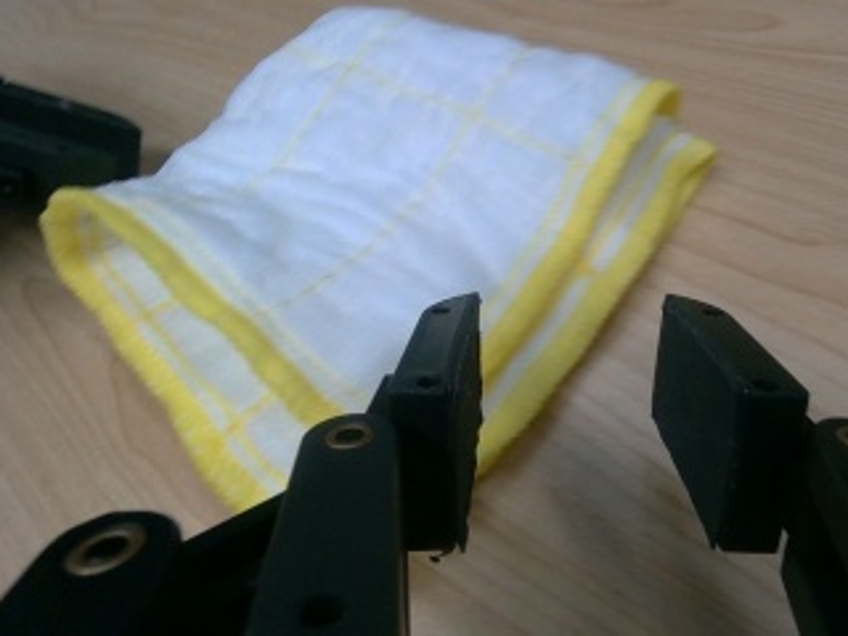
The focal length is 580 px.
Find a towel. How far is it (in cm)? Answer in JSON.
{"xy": [430, 162], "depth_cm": 15.7}
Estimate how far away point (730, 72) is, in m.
0.193
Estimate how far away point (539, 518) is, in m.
0.120
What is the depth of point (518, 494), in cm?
12.4
